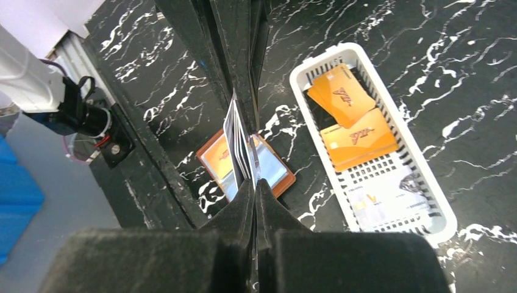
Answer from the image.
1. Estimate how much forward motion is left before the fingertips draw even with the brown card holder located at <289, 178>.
4.8 in
